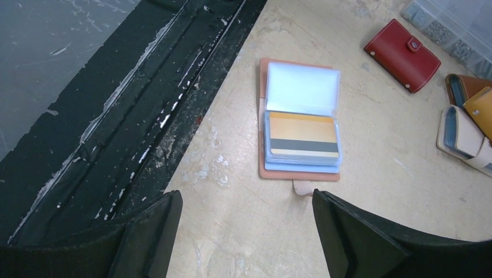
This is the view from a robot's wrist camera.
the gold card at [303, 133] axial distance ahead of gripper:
149 millimeters
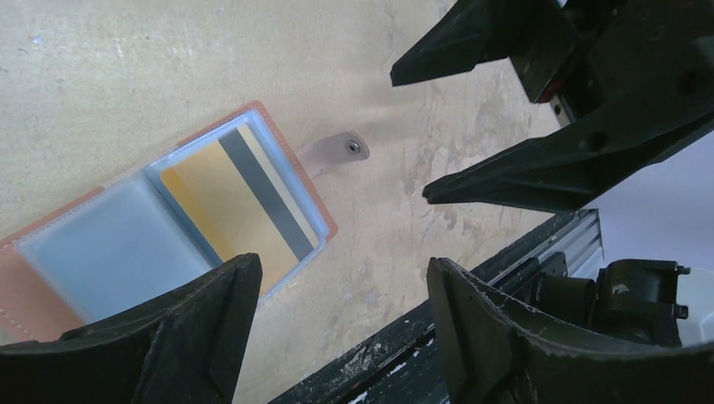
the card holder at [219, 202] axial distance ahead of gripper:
48 millimeters
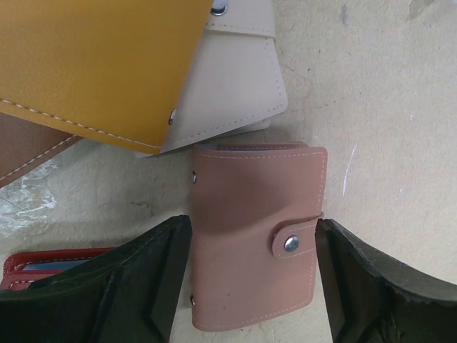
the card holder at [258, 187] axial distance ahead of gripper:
19 millimeters
